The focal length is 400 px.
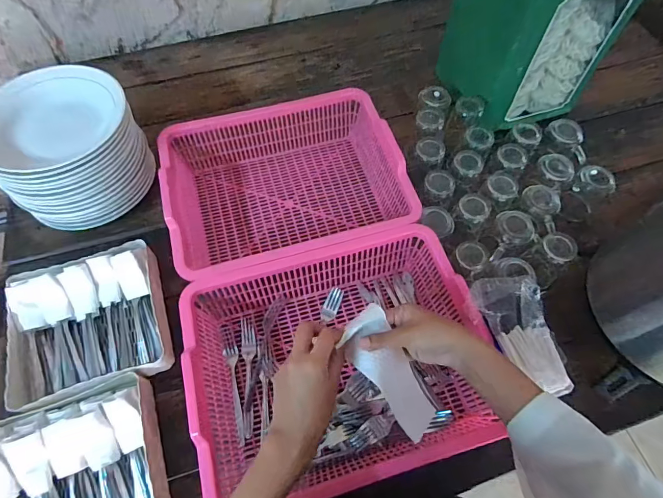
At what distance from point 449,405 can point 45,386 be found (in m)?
0.596

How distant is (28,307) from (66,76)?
0.358 m

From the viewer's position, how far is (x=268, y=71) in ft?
3.079

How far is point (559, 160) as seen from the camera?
2.276ft

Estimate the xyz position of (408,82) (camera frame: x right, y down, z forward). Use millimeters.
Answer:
(176, -378, 901)

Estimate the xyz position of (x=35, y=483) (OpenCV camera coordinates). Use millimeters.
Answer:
(-373, 297, 499)

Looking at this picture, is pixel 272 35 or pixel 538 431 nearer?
pixel 538 431

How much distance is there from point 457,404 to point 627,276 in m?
0.287

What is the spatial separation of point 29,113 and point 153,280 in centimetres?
31.5

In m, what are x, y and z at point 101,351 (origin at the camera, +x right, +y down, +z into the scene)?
(-0.352, 0.157, 0.605)

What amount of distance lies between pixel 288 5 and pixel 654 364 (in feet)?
3.563

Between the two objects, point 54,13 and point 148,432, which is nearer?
point 148,432

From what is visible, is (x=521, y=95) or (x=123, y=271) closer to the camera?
(x=123, y=271)

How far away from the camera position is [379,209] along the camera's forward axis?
0.743 meters

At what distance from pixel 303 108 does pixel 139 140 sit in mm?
307

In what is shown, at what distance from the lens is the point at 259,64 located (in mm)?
953

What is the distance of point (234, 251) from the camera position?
701 mm

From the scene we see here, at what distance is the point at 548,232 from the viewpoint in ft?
2.146

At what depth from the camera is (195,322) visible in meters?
0.545

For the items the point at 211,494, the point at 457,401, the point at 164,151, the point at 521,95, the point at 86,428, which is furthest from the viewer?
the point at 521,95

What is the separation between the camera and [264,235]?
0.715 metres

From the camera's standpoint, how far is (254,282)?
2.061 feet

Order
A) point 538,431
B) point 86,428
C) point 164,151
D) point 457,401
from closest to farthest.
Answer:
point 538,431
point 86,428
point 457,401
point 164,151
